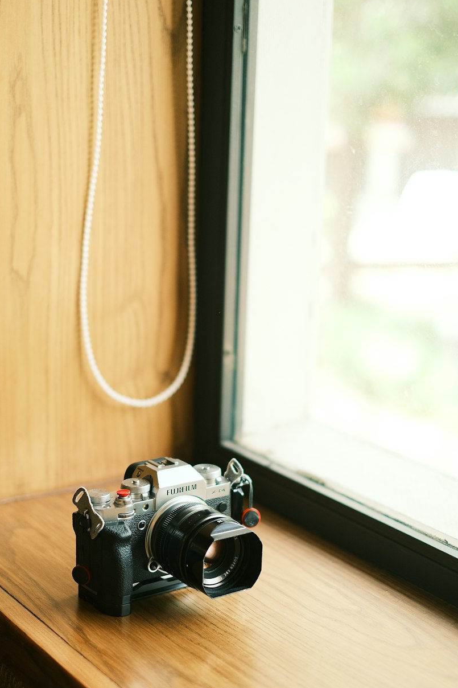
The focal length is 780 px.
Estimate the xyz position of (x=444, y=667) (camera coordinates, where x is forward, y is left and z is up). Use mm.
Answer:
(808, -224, -337)

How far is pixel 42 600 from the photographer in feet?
2.94

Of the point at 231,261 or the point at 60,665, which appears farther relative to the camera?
the point at 231,261

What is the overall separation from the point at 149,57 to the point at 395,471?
716 mm

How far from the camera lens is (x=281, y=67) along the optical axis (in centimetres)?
122

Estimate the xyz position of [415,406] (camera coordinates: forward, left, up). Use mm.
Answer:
(1134, -269, -90)

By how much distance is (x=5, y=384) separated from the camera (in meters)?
1.12

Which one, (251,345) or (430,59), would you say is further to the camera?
(251,345)

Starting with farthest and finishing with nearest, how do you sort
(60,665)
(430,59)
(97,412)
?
(97,412) → (430,59) → (60,665)

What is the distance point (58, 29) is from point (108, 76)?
0.31 ft

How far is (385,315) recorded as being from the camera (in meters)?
1.16

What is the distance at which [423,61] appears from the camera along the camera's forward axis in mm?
1046

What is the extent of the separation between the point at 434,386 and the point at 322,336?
285mm

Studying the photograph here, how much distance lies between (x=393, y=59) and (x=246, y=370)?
1.69ft

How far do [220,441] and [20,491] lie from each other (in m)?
0.33

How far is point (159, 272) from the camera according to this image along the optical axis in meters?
1.25

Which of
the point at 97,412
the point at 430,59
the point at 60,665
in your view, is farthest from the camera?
the point at 97,412

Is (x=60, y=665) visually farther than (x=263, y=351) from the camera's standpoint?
No

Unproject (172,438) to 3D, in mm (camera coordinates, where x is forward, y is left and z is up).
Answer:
(1314, 96, -159)

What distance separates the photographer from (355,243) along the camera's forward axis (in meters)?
1.20

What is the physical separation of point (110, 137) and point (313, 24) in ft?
1.16

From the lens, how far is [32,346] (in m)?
1.14

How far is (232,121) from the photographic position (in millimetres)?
1197
